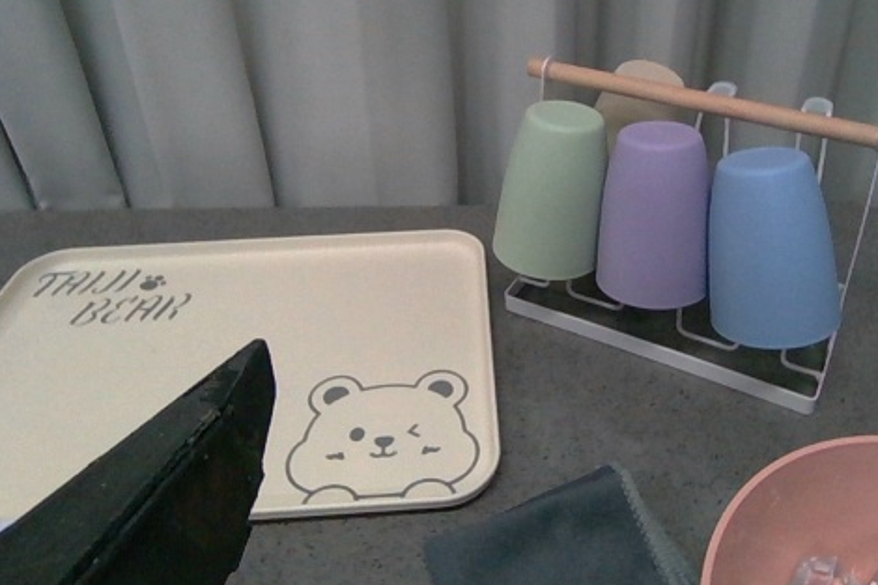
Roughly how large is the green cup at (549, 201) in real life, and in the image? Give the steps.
Actual span ≈ 11.9 cm
Edge pixels: (541, 277), (561, 100)
Apparent span = sqrt((561 - 541)^2 + (277 - 100)^2) = 178 px
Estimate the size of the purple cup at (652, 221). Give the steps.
Actual span ≈ 11.7 cm
Edge pixels: (649, 309), (657, 122)
Apparent span = sqrt((657 - 649)^2 + (309 - 122)^2) = 187 px
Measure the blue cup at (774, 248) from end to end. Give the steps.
Actual span ≈ 11.6 cm
Edge pixels: (774, 148), (774, 348)
Apparent span = 348 - 148 = 200 px
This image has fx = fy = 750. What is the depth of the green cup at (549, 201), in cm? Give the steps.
Distance = focal length * actual span / apparent span = 750 * 11.9 / 178 = 50.1 cm
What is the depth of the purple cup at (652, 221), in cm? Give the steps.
Distance = focal length * actual span / apparent span = 750 * 11.7 / 187 = 46.9 cm
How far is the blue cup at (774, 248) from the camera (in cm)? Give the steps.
Distance = focal length * actual span / apparent span = 750 * 11.6 / 200 = 43.5 cm
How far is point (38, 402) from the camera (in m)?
0.489
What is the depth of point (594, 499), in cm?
39.7
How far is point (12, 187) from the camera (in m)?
0.687
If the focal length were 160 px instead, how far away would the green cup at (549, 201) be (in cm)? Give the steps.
Distance = focal length * actual span / apparent span = 160 * 11.9 / 178 = 10.7 cm
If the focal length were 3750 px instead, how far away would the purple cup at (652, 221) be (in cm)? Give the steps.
Distance = focal length * actual span / apparent span = 3750 * 11.7 / 187 = 234.6 cm
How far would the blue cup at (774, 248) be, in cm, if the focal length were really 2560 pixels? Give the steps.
Distance = focal length * actual span / apparent span = 2560 * 11.6 / 200 = 148.5 cm
